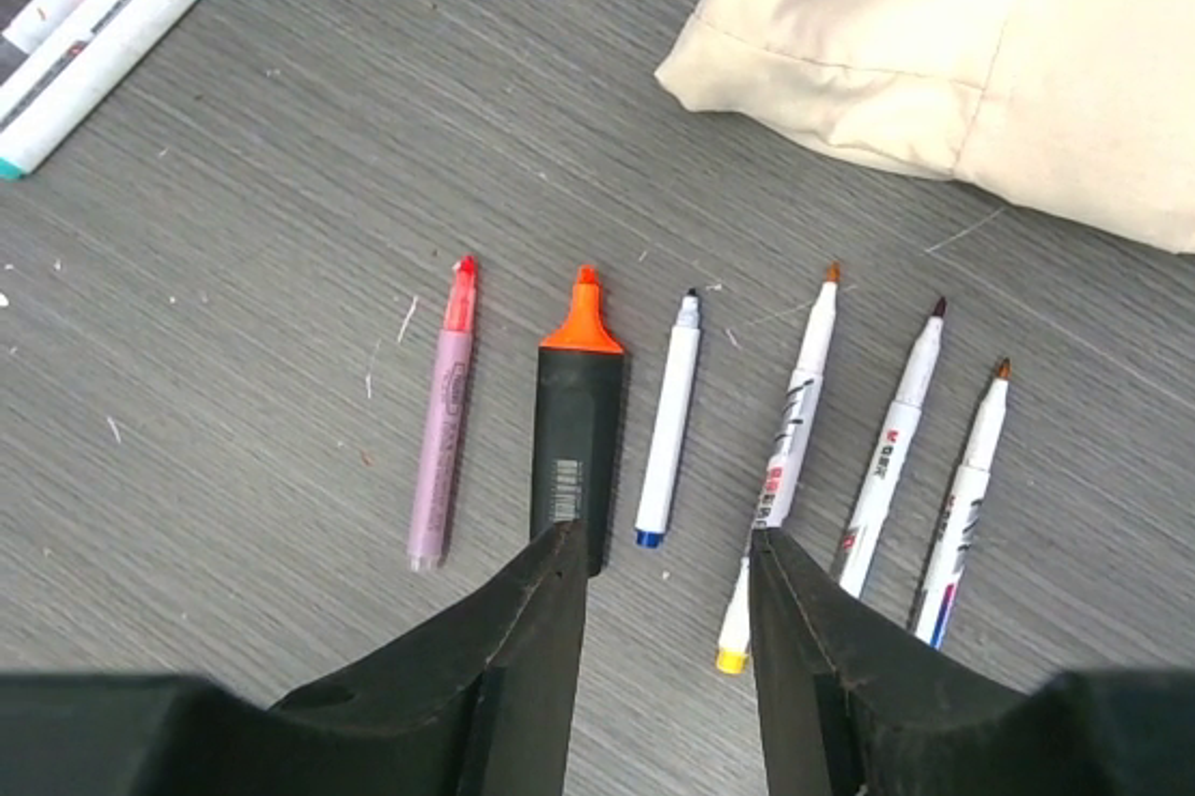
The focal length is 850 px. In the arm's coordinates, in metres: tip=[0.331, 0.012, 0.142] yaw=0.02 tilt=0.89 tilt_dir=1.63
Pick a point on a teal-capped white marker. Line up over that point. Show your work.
Teal-capped white marker: pixel (35, 125)
Where the gripper would land: (690, 503)
Offset right in the picture ~ -0.222 m
Offset up in the picture ~ 0.128 m
Picture right, in the arm's axes = (cos(yaw), sin(yaw)) = (cos(0.02), sin(0.02)) = (1.000, 0.020)
Picture up, in the arm's axes = (-sin(yaw), cos(yaw)) = (-0.020, 1.000)
Move = offset right * picture right + offset up * picture up = -0.222 * (1.000, 0.020) + 0.128 * (-0.020, 1.000) = (-0.225, 0.124) m
New position = tip + move = (0.331, 0.012) + (-0.225, 0.124) = (0.106, 0.136) m
Distance to move = sqrt((-0.225)**2 + 0.124**2) = 0.257 m
Lined up already (within 0.02 m)? 0.257 >= 0.02, so no
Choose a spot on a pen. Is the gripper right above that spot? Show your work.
Pen: pixel (457, 330)
Where the gripper would land: (690, 503)
Offset right in the picture ~ -0.075 m
Offset up in the picture ~ 0.057 m
Picture right, in the arm's axes = (cos(yaw), sin(yaw)) = (cos(0.02), sin(0.02)) = (1.000, 0.020)
Picture up, in the arm's axes = (-sin(yaw), cos(yaw)) = (-0.020, 1.000)
Move = offset right * picture right + offset up * picture up = -0.075 * (1.000, 0.020) + 0.057 * (-0.020, 1.000) = (-0.076, 0.056) m
New position = tip + move = (0.331, 0.012) + (-0.076, 0.056) = (0.255, 0.068) m
Distance to move = sqrt((-0.076)**2 + 0.056**2) = 0.094 m
Lined up (within 0.02 m)? 0.094 >= 0.02, so no
